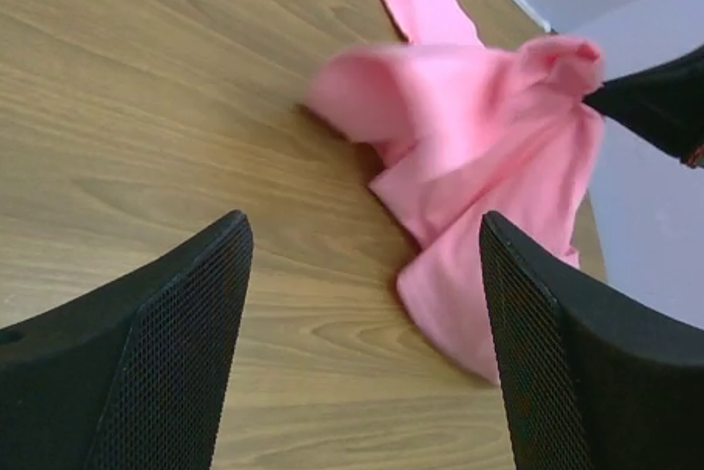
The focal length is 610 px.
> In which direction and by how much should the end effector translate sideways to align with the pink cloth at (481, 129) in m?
right 0.077 meters
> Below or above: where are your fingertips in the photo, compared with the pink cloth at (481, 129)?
below
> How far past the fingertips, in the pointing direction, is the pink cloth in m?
0.220 meters
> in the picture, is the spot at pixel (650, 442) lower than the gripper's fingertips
yes
